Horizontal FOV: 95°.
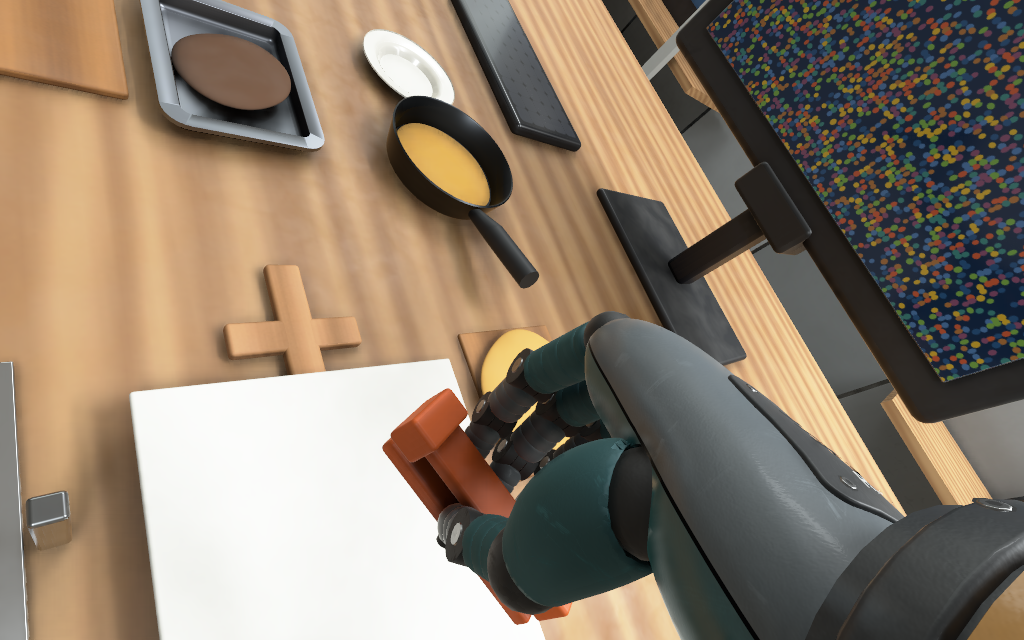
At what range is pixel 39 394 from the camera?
0.244 metres

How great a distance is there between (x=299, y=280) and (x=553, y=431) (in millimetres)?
253

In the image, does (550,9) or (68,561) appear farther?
(550,9)

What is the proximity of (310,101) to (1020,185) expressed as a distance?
0.684 meters

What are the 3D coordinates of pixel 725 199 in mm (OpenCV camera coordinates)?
(1243, -701, 2752)

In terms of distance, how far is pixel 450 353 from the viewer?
0.421 m

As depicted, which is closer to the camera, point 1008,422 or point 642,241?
point 642,241

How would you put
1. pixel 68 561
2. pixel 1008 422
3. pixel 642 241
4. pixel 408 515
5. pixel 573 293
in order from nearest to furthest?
1. pixel 68 561
2. pixel 408 515
3. pixel 573 293
4. pixel 642 241
5. pixel 1008 422

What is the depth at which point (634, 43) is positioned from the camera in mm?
3106

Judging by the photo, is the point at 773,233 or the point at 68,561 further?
the point at 773,233

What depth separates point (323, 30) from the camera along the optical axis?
1.716ft

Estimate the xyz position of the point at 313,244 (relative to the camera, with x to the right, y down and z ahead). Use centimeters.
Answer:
(-16.2, -6.2, 38.7)

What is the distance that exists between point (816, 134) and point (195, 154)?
0.659 meters

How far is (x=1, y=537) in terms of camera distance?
21.1 cm

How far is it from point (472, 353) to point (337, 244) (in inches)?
5.89

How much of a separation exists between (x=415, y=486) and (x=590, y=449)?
10.2 centimetres

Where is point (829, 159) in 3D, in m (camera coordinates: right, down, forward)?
(0.383, -0.194, 0.570)

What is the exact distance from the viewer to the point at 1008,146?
464 millimetres

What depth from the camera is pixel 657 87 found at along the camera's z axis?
3.010 m

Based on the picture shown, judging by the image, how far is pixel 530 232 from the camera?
0.588 m

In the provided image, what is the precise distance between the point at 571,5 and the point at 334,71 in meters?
0.885

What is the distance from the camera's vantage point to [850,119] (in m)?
0.553

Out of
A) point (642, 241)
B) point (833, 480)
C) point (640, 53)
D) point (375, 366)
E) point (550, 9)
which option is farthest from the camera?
point (640, 53)
